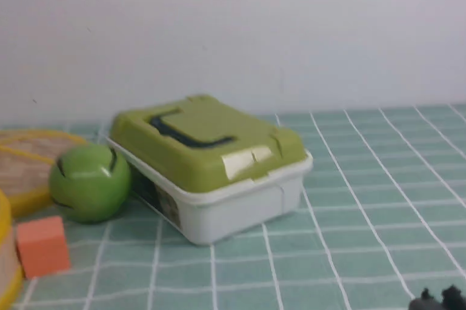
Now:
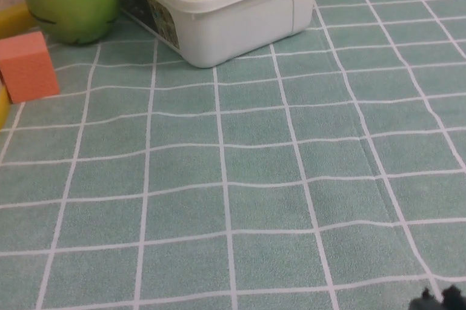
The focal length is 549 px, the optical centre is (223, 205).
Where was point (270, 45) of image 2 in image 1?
[262, 225]
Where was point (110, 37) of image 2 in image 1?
[120, 215]
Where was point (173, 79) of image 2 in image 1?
[174, 256]
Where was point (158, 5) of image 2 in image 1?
[165, 194]
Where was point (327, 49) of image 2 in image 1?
[313, 229]
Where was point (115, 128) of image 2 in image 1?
[118, 304]
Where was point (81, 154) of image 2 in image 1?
out of view
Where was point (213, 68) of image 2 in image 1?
[211, 246]
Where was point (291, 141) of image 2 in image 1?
out of view
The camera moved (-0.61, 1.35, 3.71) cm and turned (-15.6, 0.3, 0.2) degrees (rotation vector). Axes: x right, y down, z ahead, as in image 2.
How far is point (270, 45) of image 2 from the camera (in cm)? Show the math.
Match in image 1: (262, 225)
Lens distortion: small
Without the rotation = (262, 225) rotated by (15.6, -0.3, -0.2) degrees = (260, 73)
Shift in y = 73 − 45 = 28 px
Pixels from centre = 73 − 205 = -132 px
Depth = (focal length × move down − pixels from centre × move ahead) ÷ shift = (549 × 1.35 − (-132) × 3.71) ÷ 28 = (741.15 − (-489.72)) ÷ 28 = 1230.87 ÷ 28 = 44.0 cm
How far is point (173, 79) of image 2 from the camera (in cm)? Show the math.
Match in image 1: (174, 256)
Lens distortion: small
Without the rotation = (174, 256) rotated by (15.6, -0.3, -0.2) degrees = (170, 105)
Shift in y = 105 − 79 = 26 px
Pixels from centre = 105 − 205 = -100 px
Depth = (focal length × move down − pixels from centre × move ahead) ÷ shift = (549 × 1.35 − (-100) × 3.71) ÷ 26 = (741.15 − (-371)) ÷ 26 = 1112.15 ÷ 26 = 42.8 cm
